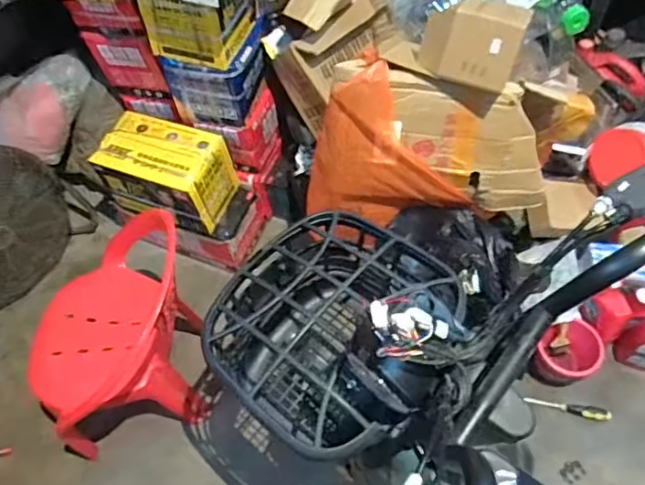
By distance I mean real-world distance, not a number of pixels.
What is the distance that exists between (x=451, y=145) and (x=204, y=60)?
62.6 centimetres

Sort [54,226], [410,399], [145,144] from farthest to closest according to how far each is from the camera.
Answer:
[54,226], [145,144], [410,399]

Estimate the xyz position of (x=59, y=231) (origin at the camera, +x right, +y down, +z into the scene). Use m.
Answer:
(-0.863, -0.038, 1.748)

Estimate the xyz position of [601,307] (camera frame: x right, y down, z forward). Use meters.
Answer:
(0.680, 0.157, 1.294)

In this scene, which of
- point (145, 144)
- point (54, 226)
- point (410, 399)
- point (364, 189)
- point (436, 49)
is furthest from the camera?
point (54, 226)

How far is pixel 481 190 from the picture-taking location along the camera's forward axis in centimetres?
119.2

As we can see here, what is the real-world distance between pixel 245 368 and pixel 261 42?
844 mm

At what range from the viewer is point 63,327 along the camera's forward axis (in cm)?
127.7

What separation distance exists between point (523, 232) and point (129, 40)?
1.158 m

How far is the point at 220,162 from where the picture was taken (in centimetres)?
145.8

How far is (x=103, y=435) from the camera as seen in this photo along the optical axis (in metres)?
1.370

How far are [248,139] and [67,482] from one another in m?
0.988

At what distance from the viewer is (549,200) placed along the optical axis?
4.444ft

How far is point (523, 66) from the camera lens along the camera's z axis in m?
1.272

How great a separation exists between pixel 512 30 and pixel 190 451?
1207mm

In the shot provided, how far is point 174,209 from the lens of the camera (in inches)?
57.54

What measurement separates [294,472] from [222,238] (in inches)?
25.59

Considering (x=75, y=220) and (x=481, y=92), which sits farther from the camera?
(x=75, y=220)

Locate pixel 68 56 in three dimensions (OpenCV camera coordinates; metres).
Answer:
(-0.754, -0.551, 1.575)

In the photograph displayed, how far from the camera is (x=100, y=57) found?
146.3 centimetres

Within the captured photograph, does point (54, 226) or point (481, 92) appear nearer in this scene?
point (481, 92)

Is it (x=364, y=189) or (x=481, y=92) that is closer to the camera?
(x=481, y=92)

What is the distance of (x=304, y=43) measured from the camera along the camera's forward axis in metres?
1.259
